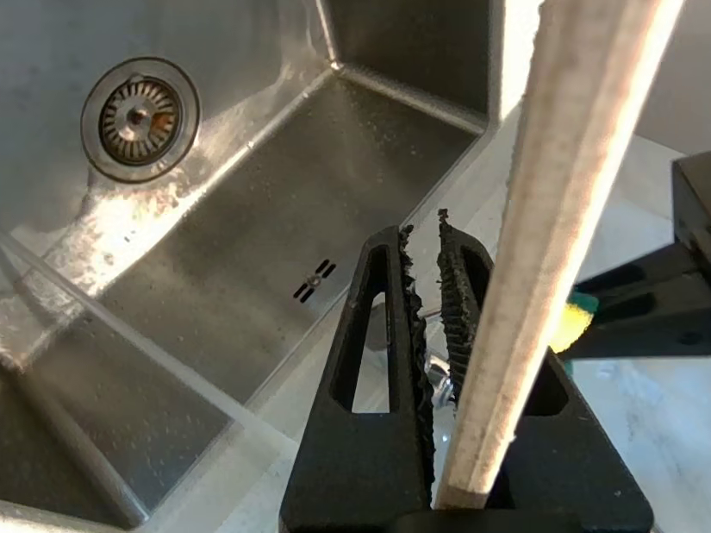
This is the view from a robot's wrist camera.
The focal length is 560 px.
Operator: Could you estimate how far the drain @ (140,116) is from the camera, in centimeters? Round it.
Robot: It's 50 cm away.
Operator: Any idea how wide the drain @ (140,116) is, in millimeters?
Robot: Roughly 110 mm.
